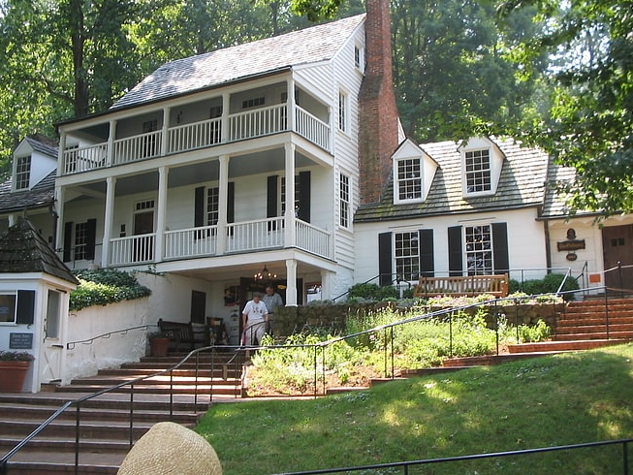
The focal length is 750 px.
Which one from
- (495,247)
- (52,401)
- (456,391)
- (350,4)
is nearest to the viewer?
(456,391)

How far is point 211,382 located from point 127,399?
5.27 ft

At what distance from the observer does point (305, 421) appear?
35.1 feet

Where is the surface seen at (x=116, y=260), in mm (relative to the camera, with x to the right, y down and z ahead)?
(-6242, 713, 23400)

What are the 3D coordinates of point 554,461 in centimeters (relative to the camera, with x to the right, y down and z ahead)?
(266, 250, 830)

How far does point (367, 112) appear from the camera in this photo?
25577 mm

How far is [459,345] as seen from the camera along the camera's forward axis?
1434cm

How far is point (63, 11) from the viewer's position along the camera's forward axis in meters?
32.3

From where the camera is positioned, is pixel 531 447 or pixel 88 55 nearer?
pixel 531 447

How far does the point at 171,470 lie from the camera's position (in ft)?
9.30

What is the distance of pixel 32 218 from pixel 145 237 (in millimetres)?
8145

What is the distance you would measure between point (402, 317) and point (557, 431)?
7.85 m

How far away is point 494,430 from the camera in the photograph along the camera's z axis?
936 centimetres

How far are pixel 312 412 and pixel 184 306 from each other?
38.4 ft

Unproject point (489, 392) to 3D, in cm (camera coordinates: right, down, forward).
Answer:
(253, 227, 1095)

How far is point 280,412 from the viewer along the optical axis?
11.4 m

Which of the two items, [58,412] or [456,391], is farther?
[456,391]

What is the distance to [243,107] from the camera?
24315 millimetres

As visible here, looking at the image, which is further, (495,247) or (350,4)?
(350,4)

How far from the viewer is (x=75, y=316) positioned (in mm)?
16688

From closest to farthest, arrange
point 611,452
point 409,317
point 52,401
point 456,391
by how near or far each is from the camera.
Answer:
point 611,452 → point 456,391 → point 52,401 → point 409,317

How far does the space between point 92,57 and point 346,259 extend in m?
17.5

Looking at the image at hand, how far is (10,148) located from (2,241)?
24.7m
